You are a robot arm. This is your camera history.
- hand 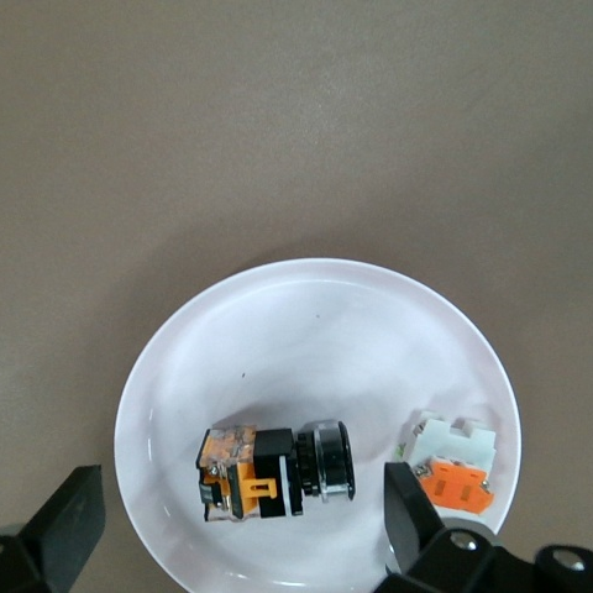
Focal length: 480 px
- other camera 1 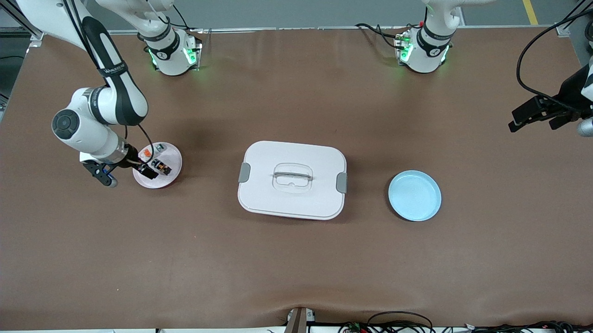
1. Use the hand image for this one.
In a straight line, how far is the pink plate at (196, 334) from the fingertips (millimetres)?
76 mm
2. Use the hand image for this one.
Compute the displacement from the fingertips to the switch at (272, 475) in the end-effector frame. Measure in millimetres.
right: 10 mm, down: 19 mm and forward: 36 mm
